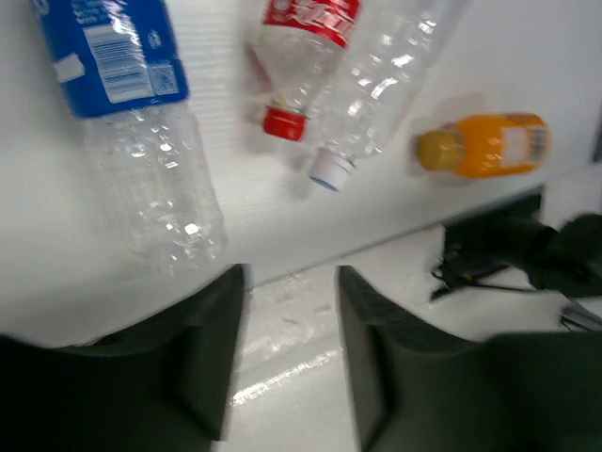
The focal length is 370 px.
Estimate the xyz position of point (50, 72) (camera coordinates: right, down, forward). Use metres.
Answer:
(-0.145, -0.091, 0.208)

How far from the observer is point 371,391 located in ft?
0.278

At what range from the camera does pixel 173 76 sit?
0.189 m

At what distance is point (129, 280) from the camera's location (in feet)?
0.884

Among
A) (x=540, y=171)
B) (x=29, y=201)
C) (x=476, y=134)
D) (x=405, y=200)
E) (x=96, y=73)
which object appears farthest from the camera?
(x=540, y=171)

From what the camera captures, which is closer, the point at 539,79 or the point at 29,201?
the point at 29,201

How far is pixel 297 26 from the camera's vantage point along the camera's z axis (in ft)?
0.721

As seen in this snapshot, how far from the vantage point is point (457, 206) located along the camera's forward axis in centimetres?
43.5

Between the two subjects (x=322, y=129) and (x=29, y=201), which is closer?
(x=29, y=201)

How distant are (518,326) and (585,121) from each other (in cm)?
34.0

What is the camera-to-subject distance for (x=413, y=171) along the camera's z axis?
379 mm

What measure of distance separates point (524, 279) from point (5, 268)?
0.642 m

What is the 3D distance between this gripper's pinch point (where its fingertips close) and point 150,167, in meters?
0.108

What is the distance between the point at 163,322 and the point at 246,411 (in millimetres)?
329

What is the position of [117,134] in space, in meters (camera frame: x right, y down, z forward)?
(-0.096, -0.050, 0.188)

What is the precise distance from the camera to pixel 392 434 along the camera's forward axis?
7.2 centimetres

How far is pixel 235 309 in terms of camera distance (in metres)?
0.136

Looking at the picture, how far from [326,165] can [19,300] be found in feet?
0.745

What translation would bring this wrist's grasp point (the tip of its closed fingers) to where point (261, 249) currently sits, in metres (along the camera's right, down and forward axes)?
(-0.030, -0.001, 0.169)

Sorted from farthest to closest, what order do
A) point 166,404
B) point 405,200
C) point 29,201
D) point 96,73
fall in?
point 405,200
point 29,201
point 96,73
point 166,404

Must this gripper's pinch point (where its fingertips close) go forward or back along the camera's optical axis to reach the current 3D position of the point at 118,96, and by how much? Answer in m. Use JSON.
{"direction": "forward", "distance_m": 0.026}

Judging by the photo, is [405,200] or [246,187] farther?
[405,200]

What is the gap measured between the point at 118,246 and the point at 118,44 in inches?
5.47

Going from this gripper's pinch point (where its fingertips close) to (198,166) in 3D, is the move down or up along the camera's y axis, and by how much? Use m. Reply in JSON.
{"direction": "up", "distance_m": 0.055}

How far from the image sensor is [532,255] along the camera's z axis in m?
0.407

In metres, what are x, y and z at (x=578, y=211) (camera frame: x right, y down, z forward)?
(0.450, -0.033, 0.597)

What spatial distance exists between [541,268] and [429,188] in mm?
149
